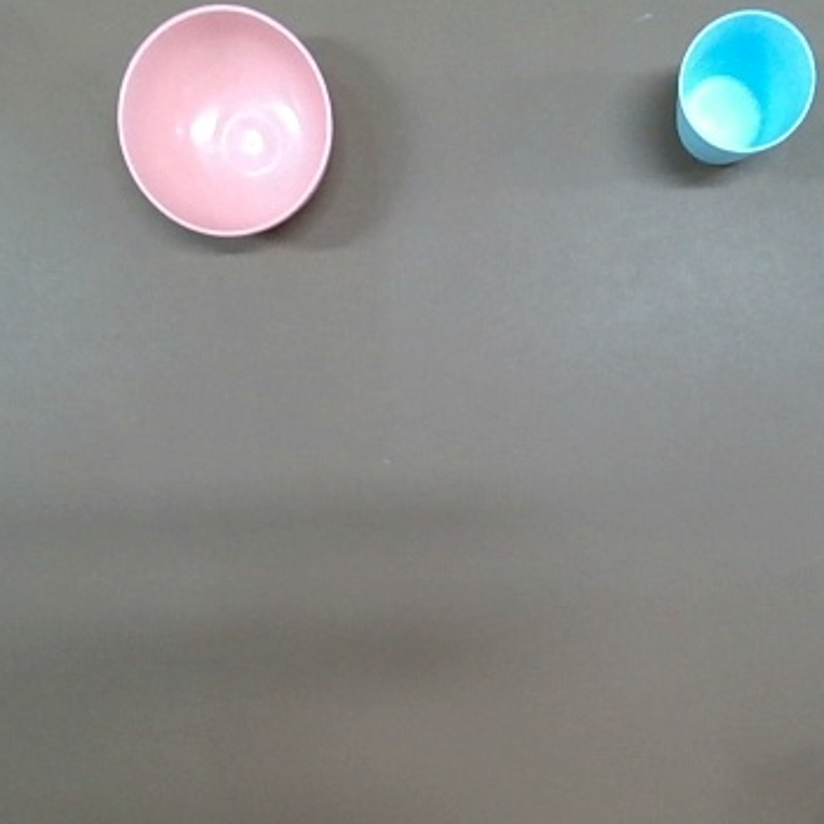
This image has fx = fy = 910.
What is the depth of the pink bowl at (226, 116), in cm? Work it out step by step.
Physical span ~ 13.6 cm
Opposite edges: (149, 198), (301, 45)
Span in pixels = sqrt((301 - 149)**2 + (198 - 45)**2) = 216 px
Depth = focal length * physical span / span in pixels = 910 * 13.6 / 216 = 57.3 cm
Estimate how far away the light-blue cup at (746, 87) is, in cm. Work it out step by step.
Physical span ~ 8.8 cm
Opposite edges: (746, 10), (746, 156)
Span in pixels = 156 - 10 = 146 px
Depth = focal length * physical span / span in pixels = 910 * 8.8 / 146 = 54.8 cm
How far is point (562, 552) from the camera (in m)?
0.645
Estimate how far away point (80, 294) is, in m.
0.632
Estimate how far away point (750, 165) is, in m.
0.593
